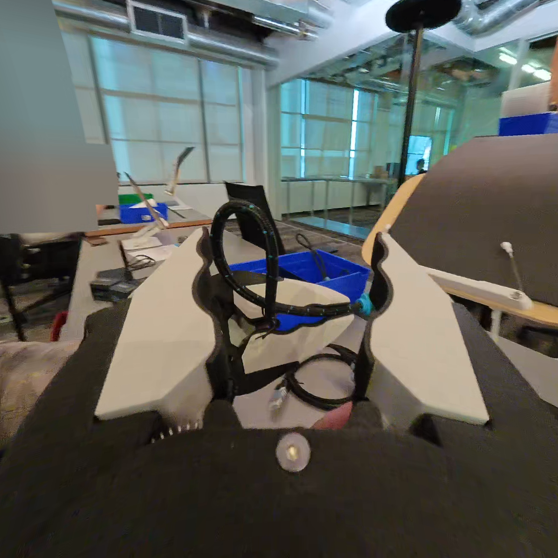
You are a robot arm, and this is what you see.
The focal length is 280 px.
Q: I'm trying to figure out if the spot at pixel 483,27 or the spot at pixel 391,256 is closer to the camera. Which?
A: Should be the spot at pixel 391,256.
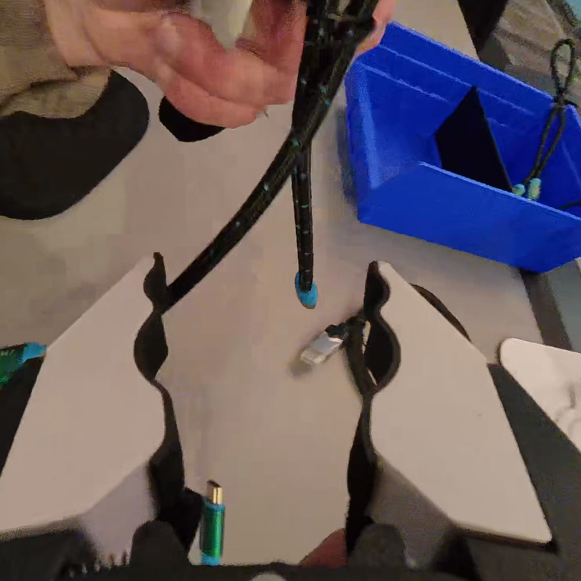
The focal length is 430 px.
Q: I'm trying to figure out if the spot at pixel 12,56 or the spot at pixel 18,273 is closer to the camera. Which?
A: Should be the spot at pixel 12,56.
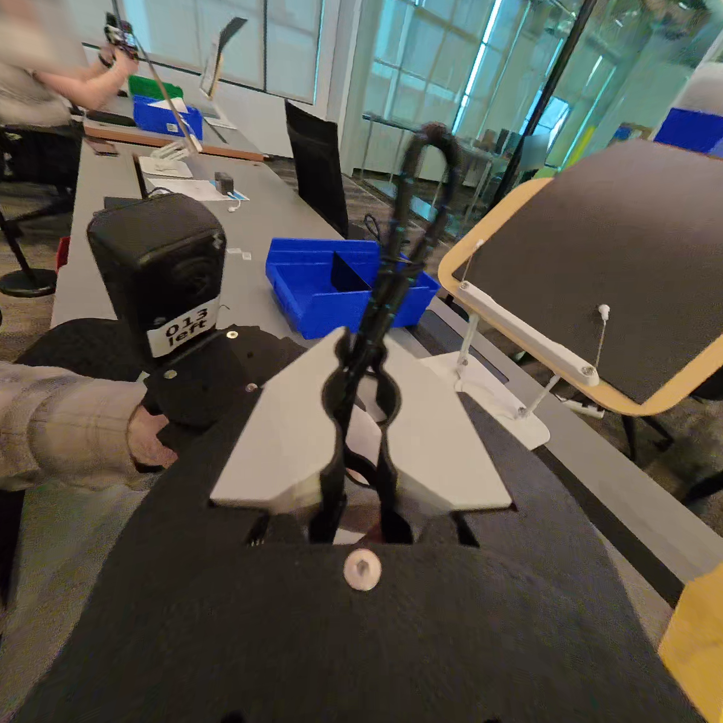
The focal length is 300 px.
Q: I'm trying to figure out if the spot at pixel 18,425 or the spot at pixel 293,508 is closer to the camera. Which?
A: Should be the spot at pixel 293,508.
